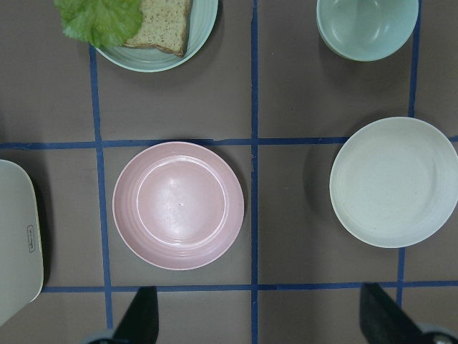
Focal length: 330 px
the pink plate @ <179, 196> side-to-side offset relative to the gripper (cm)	9.6 left
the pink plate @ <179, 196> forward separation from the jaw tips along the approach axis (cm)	37.1
